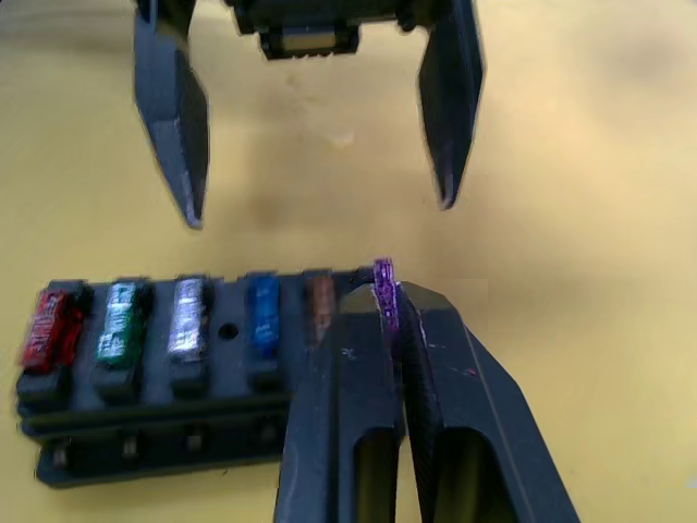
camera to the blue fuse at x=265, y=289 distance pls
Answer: 0.111 m
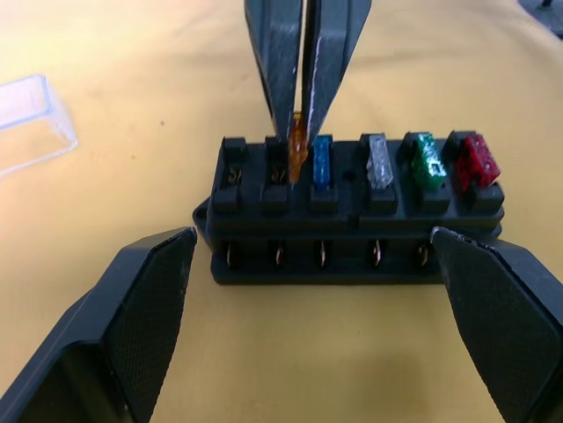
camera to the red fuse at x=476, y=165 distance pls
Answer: 0.107 m
